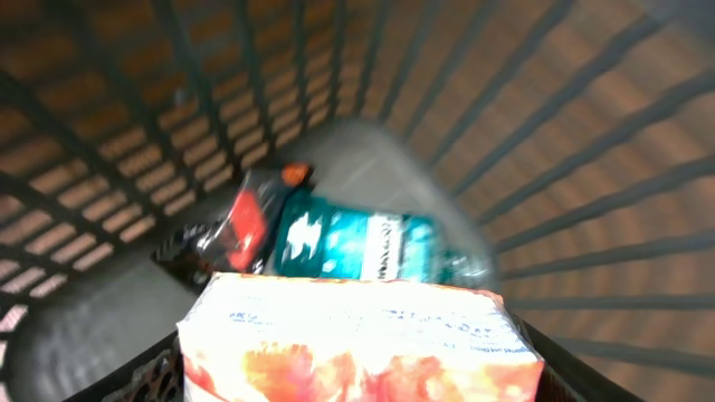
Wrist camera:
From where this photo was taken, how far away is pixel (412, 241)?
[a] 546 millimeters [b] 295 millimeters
[b] 295 millimeters
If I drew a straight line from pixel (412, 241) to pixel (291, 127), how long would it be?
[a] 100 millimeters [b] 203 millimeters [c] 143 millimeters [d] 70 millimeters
[c] 143 millimeters
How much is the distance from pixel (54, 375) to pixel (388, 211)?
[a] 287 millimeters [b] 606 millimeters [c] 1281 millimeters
[a] 287 millimeters
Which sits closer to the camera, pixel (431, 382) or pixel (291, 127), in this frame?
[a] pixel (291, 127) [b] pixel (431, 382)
[b] pixel (431, 382)
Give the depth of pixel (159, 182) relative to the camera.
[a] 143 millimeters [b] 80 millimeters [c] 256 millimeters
[c] 256 millimeters
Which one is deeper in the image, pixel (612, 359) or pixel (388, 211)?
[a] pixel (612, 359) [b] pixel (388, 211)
[b] pixel (388, 211)
